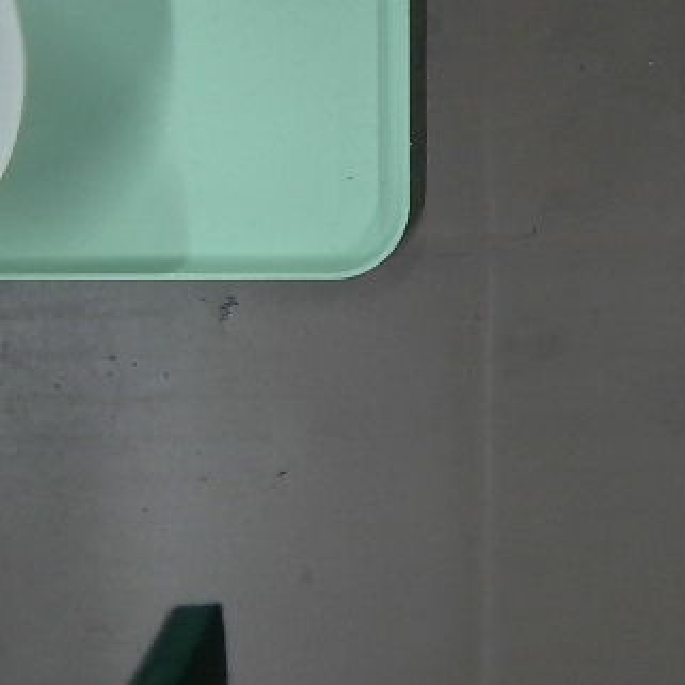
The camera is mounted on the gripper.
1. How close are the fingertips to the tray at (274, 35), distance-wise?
About 337 millimetres
